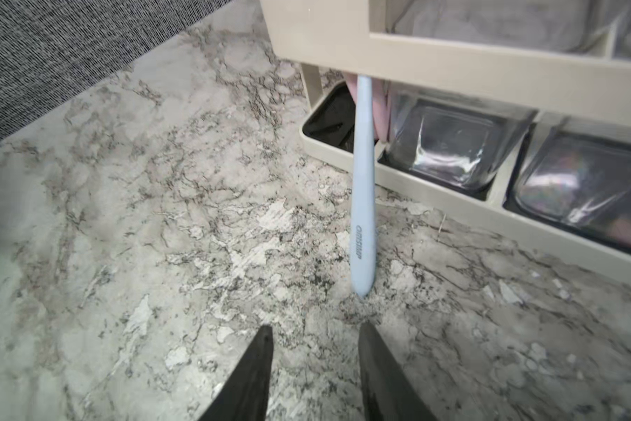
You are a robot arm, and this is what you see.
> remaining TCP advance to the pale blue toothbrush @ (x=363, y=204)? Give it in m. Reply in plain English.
The forward distance from the fingertips along the gripper's axis to the pale blue toothbrush @ (x=363, y=204) is 0.050 meters.
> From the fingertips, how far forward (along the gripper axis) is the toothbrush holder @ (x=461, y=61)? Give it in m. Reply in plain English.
The approach depth from the fingertips to the toothbrush holder @ (x=461, y=61) is about 0.037 meters.
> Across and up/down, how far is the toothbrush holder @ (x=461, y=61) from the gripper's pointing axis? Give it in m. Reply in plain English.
The sideways and vertical offset from the gripper's axis to the toothbrush holder @ (x=461, y=61) is 0.052 meters right and 0.093 meters up.
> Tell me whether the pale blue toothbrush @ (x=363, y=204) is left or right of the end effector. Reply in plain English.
Measured against the claw, the pale blue toothbrush @ (x=363, y=204) lies right.
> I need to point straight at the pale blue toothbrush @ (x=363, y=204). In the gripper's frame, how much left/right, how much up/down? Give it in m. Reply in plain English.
The alignment correction needed for the pale blue toothbrush @ (x=363, y=204) in the gripper's own frame is 0.024 meters right and 0.032 meters up.
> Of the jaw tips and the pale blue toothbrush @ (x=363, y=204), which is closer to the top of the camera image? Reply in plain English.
The pale blue toothbrush @ (x=363, y=204) is nearer the top of the camera image than the jaw tips.
